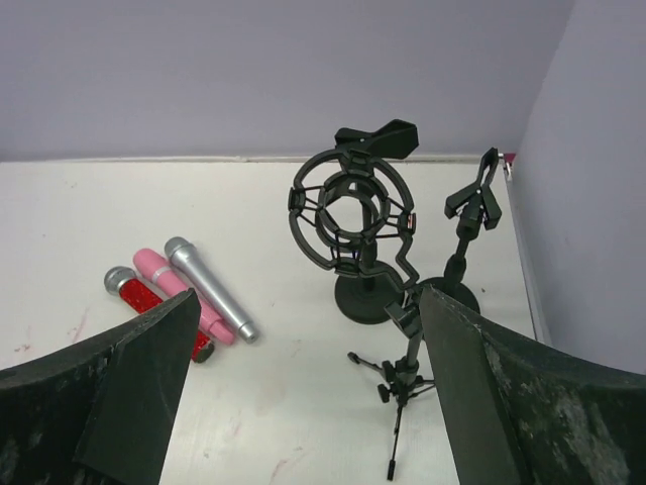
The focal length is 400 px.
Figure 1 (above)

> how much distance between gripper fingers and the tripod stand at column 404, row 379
The fingertips are 348 millimetres from the tripod stand at column 404, row 379.
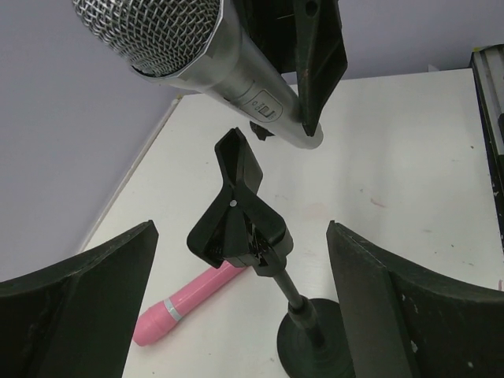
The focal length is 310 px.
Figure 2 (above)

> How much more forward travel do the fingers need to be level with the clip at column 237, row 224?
5 millimetres more.
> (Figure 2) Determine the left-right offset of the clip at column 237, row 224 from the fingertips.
2 millimetres to the left, roughly.
